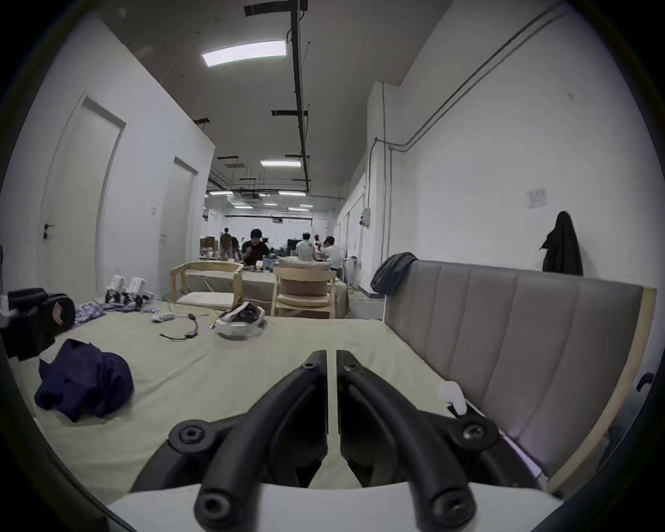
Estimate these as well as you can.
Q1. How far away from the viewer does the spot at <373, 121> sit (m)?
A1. I'd estimate 3.857m.

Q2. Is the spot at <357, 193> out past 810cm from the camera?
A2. No.

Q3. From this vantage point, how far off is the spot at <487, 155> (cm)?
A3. About 146.2cm.

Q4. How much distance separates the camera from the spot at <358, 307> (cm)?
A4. That's 328.1cm.

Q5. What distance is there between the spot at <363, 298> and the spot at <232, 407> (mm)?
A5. Best guess: 3775mm.

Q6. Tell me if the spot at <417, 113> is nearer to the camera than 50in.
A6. No.

